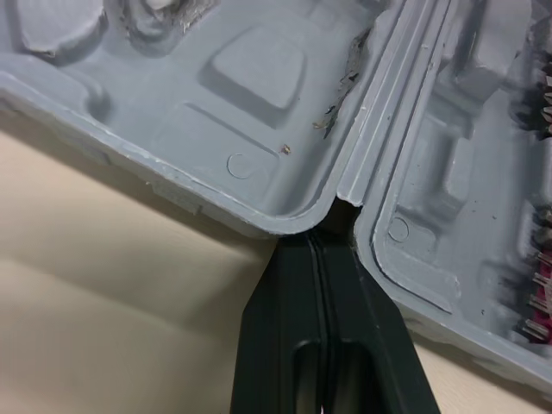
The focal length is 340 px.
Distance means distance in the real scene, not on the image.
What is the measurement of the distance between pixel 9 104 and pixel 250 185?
0.200ft

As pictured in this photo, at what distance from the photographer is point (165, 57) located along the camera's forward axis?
0.335 ft

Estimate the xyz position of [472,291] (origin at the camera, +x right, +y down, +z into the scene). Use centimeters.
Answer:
(5.9, 2.6, 10.5)

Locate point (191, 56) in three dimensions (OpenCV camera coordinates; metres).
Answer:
(-0.028, -0.047, 0.104)

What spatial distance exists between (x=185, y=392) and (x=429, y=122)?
4.53 inches

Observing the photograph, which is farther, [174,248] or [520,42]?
[520,42]

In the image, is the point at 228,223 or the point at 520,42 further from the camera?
the point at 520,42

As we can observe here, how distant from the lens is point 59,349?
0.259 feet

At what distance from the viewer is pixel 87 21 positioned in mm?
87

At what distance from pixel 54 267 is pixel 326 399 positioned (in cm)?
6.8

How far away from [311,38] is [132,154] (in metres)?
0.081

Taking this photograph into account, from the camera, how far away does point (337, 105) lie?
11.3 centimetres

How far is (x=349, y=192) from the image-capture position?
3.27 inches

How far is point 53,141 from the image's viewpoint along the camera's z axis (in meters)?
0.087

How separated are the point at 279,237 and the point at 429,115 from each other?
3.16 inches

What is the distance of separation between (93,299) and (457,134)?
0.418ft

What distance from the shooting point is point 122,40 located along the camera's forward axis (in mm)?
97

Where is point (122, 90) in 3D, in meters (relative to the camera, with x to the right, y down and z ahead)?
(-0.045, -0.033, 0.094)

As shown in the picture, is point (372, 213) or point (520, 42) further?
point (520, 42)

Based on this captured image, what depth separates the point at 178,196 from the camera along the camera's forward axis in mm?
83

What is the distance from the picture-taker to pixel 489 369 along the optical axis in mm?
99
